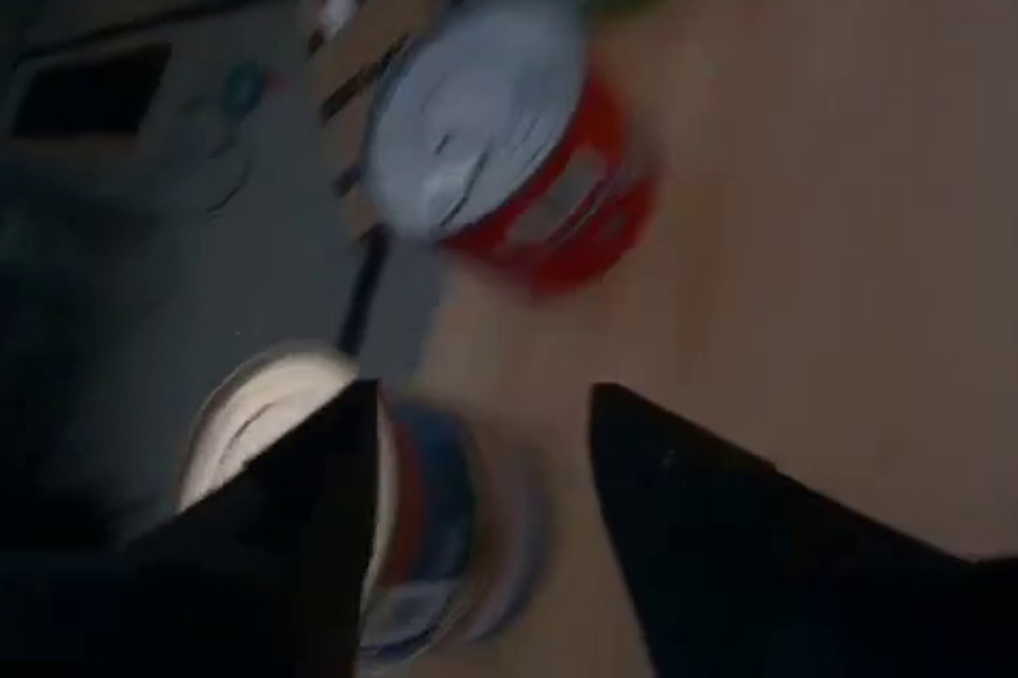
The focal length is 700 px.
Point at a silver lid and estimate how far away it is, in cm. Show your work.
Location: (478, 97)
Opposite edges: (378, 207), (573, 11)
Size in the image = sqrt((573 - 378)^2 + (207 - 11)^2) = 276 px
Physical size: about 8.4 cm
Distance = focal length * physical size / size in the image = 700 * 8.4 / 276 = 21.3 cm
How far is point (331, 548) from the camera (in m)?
0.072
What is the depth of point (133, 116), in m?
2.775
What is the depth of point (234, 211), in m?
2.131
